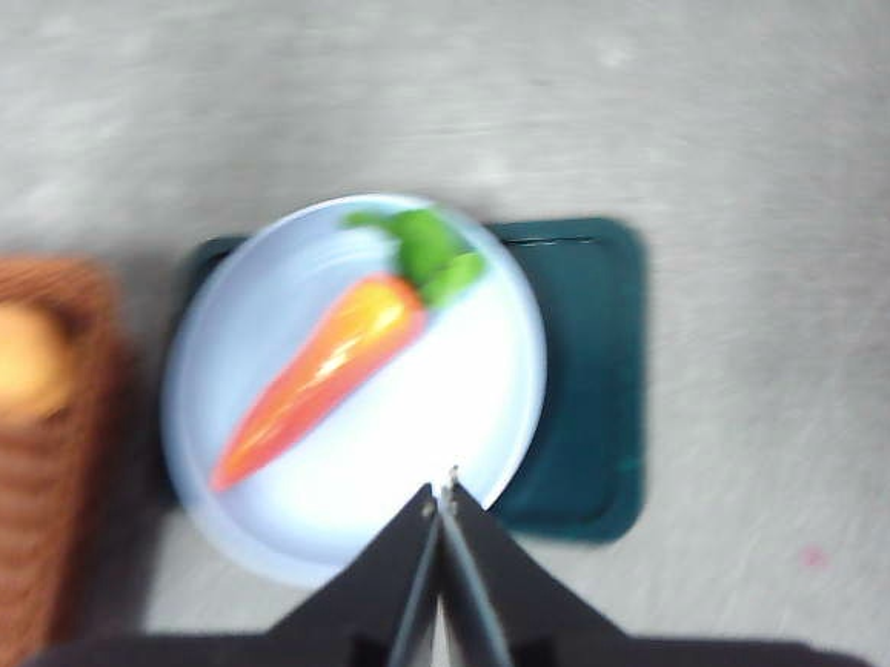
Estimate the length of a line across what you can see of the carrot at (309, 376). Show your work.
Actual span ≈ 12.2 cm
Edges: (226, 449), (411, 287)
Apparent span = sqrt((411 - 226)^2 + (449 - 287)^2) = 246 px
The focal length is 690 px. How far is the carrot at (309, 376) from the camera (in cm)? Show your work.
Distance = focal length * actual span / apparent span = 690 * 12.2 / 246 = 34.2 cm
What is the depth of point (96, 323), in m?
0.348
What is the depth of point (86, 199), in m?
0.454
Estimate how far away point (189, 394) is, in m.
0.364
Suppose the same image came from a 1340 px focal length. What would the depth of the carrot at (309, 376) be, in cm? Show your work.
Distance = focal length * actual span / apparent span = 1340 * 12.2 / 246 = 66.5 cm
